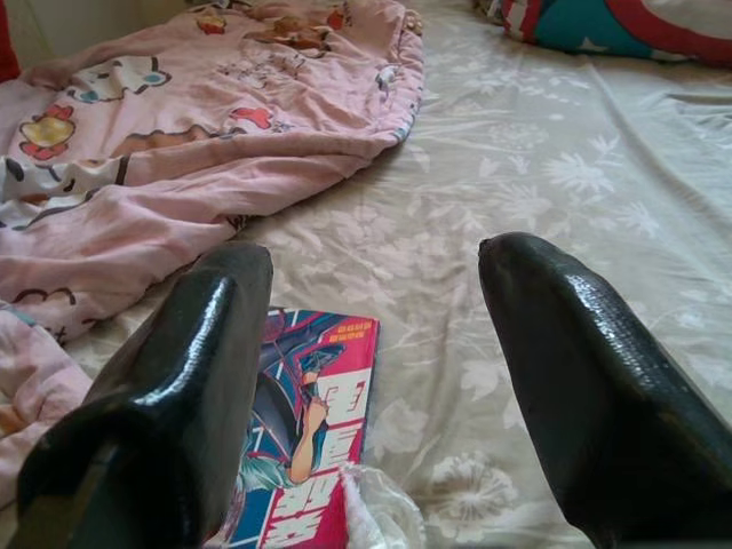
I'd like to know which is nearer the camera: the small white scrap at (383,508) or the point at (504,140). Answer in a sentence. Weighing the small white scrap at (383,508) against the point at (504,140) for camera distance, the nearer is the small white scrap at (383,508).
